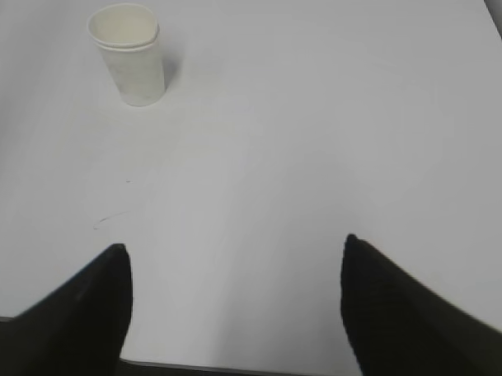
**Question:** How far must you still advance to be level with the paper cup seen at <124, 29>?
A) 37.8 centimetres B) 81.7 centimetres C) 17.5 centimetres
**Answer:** A

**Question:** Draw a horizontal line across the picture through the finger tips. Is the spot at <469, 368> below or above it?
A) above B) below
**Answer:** B

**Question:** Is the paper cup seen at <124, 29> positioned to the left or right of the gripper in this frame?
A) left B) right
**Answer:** A

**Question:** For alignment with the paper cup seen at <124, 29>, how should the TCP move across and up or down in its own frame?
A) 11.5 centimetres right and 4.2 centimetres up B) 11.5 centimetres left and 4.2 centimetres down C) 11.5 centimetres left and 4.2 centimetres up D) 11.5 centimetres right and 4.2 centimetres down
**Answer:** C

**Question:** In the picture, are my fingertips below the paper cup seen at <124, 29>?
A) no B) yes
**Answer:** B

